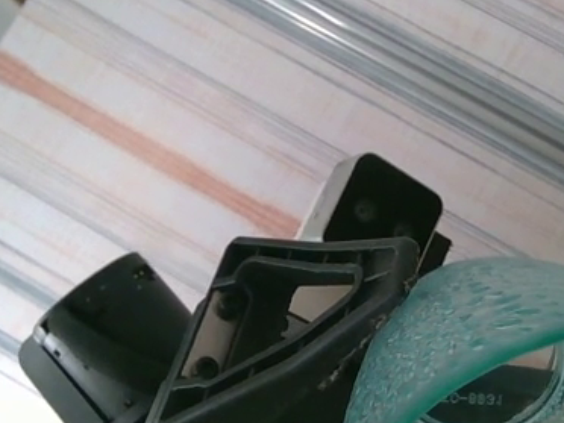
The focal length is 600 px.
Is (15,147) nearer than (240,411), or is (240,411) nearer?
(240,411)

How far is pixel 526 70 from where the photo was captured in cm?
64.3

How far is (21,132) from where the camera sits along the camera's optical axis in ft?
2.651

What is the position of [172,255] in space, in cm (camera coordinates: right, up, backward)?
(-13.6, -5.6, -76.1)

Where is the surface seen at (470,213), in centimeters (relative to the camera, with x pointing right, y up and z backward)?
(23.4, -0.2, -72.5)

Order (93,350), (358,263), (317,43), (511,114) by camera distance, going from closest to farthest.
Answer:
(358,263), (93,350), (511,114), (317,43)

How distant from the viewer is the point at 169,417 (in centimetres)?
16.1

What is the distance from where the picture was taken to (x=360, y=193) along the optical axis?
21.7cm

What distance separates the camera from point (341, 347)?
0.425 ft

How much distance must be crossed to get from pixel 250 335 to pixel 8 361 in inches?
26.94

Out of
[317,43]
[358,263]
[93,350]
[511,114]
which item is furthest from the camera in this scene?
[317,43]

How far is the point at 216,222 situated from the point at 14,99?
0.310 metres

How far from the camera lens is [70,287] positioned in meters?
0.766

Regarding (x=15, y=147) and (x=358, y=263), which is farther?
(x=15, y=147)

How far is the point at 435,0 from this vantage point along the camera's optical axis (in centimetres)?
62.8

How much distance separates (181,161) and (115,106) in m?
0.112

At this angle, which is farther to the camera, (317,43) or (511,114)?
(317,43)

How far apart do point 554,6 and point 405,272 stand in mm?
492

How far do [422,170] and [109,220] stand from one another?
0.398 metres

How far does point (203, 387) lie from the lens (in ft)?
0.518

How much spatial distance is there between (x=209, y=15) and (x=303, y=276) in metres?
0.702

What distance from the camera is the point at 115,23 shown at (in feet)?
2.686

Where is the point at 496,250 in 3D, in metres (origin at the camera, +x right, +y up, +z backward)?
(0.265, -0.048, -0.715)
